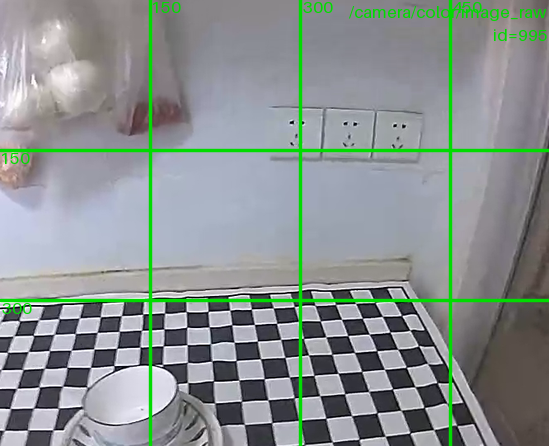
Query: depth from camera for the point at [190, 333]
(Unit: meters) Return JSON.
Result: {"result_m": 0.830}
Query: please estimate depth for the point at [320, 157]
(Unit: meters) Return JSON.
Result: {"result_m": 0.868}
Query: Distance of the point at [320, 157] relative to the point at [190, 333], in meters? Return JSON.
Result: {"result_m": 0.372}
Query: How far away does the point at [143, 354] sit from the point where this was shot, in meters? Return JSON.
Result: {"result_m": 0.780}
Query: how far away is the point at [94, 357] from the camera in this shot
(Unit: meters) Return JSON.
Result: {"result_m": 0.763}
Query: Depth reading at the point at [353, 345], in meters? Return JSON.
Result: {"result_m": 0.824}
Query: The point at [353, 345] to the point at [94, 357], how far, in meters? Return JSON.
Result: {"result_m": 0.428}
